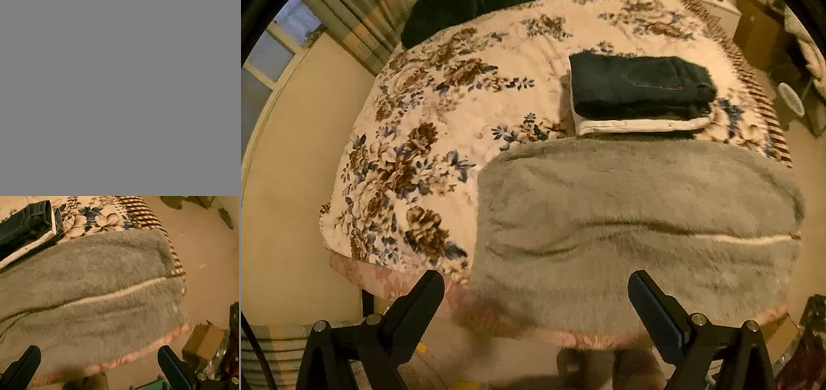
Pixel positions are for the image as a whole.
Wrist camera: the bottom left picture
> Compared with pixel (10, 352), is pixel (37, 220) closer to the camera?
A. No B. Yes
A
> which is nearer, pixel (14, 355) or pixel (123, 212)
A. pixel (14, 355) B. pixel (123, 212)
A
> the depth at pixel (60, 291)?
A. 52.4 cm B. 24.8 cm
B
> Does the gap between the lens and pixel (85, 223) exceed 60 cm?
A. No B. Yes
A
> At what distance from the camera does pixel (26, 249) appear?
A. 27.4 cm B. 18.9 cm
A
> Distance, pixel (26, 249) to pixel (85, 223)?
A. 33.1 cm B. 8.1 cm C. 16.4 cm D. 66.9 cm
C
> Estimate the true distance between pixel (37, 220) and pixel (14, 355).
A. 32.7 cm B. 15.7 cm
A
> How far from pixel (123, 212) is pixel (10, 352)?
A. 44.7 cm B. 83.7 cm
A
